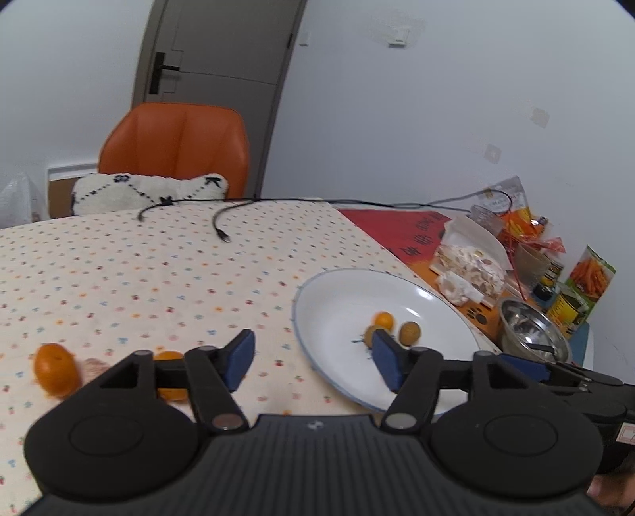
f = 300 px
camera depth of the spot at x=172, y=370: 0.086 m
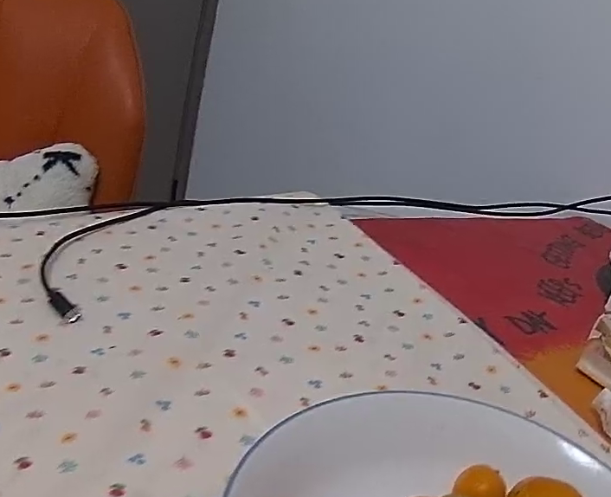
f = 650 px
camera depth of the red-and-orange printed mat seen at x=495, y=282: 0.547 m
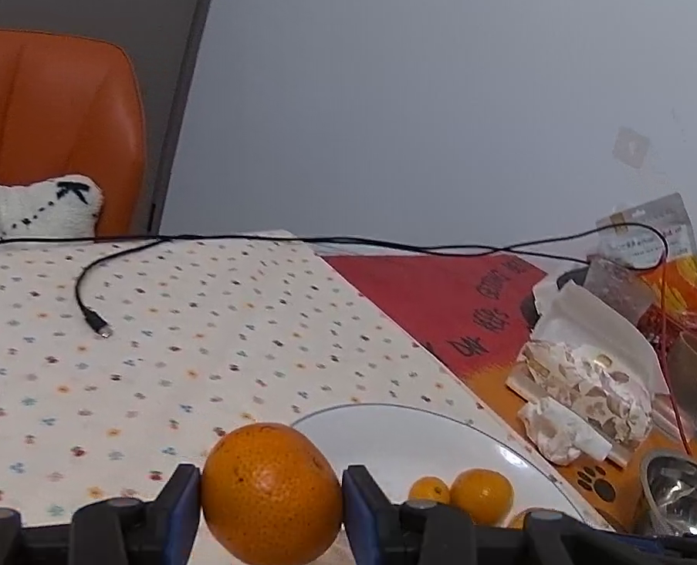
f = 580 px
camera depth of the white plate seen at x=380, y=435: 0.337 m
